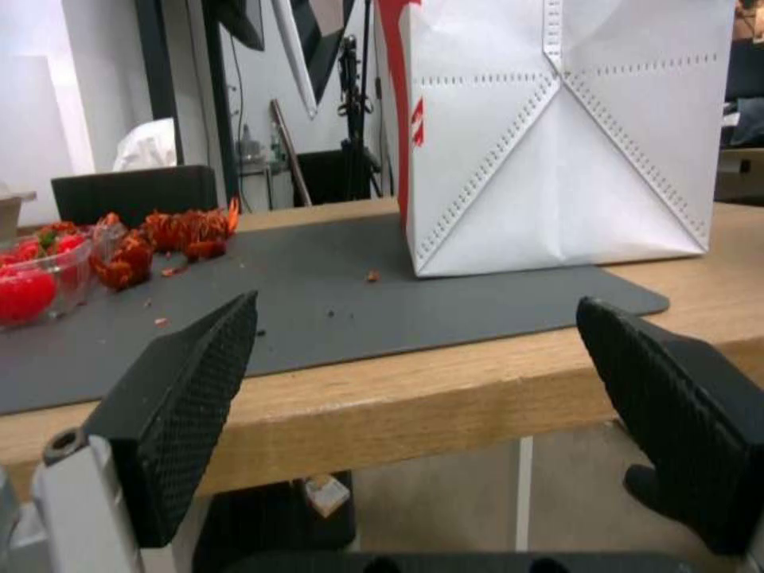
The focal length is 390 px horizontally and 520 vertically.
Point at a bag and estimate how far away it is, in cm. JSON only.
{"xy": [558, 135], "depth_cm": 25.2}
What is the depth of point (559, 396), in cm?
15.6
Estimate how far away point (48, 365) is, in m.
0.204
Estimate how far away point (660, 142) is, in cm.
24.7
